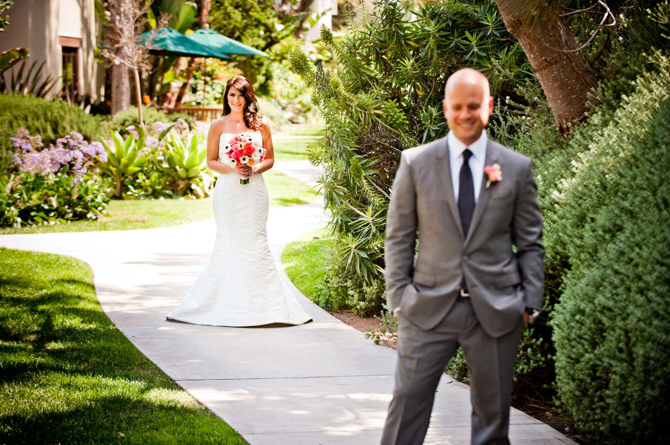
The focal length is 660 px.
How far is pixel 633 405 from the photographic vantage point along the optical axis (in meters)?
3.25

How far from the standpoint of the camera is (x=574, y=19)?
18.7ft

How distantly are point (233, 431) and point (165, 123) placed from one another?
1440 cm

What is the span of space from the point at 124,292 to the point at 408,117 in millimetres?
3830

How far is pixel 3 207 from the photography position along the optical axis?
36.7 feet

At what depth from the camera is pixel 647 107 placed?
12.8ft

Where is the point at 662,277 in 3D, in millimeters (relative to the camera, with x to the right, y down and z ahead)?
(1580, 265, 3197)

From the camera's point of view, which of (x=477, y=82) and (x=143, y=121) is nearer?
(x=477, y=82)

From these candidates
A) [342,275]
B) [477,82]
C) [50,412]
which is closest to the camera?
[477,82]

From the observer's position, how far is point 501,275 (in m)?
2.91

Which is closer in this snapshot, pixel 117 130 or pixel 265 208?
pixel 265 208

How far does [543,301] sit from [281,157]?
18910 mm

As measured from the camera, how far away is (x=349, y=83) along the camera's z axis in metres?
7.07

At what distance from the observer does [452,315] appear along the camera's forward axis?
9.57 feet

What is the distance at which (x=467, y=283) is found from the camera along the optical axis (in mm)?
2877

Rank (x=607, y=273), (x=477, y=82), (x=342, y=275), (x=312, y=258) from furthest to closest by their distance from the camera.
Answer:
1. (x=312, y=258)
2. (x=342, y=275)
3. (x=607, y=273)
4. (x=477, y=82)

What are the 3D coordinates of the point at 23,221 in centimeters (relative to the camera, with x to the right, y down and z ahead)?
(-544, -2, 1157)

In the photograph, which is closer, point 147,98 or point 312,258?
point 312,258

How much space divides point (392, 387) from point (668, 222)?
7.96 feet

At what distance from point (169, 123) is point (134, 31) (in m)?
3.18

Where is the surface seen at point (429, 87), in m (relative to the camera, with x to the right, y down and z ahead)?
(0.99, -1.42, 6.98)

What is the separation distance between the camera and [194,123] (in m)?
17.1

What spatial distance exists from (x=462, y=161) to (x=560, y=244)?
1.52 m
